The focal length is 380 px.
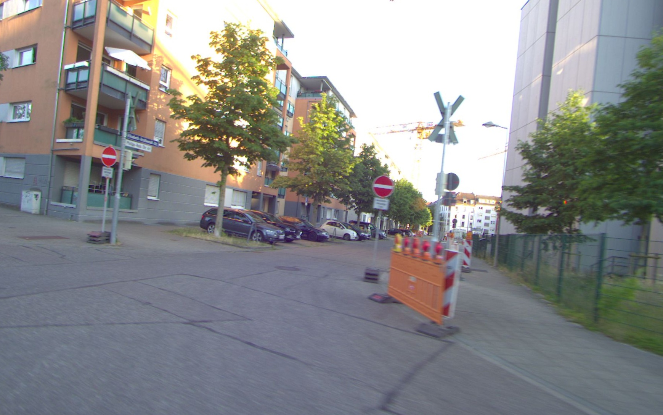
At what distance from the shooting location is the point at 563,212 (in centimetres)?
1749

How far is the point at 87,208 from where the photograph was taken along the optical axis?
16236 millimetres

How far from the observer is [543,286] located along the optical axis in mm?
11216

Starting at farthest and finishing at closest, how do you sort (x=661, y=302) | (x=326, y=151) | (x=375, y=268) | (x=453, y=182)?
(x=326, y=151) → (x=375, y=268) → (x=453, y=182) → (x=661, y=302)

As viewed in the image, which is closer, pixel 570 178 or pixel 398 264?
pixel 398 264

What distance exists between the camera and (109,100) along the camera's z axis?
1783cm

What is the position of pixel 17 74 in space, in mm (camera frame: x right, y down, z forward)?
(-16583, -6758, 19552)

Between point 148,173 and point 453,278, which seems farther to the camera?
point 148,173

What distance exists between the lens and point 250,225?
60.1 ft

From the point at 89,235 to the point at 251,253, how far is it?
5667 mm

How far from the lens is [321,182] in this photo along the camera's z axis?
27173 mm

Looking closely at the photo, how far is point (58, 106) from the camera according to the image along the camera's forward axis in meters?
17.3

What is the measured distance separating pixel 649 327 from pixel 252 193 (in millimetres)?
27969

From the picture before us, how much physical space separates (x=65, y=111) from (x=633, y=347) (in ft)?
71.3

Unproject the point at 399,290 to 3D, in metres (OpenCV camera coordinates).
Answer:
(1.36, 1.61, 7.57)

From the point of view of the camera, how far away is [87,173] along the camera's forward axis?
52.9ft

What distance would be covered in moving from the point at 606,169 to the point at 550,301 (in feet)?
18.3

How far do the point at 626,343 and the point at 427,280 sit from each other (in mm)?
3275

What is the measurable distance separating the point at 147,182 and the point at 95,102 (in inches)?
177

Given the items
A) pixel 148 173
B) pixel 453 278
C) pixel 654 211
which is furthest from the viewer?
pixel 148 173

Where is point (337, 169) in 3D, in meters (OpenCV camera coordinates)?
(0.39, -2.50, 25.92)

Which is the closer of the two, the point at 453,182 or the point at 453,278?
the point at 453,278

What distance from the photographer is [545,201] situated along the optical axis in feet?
56.7
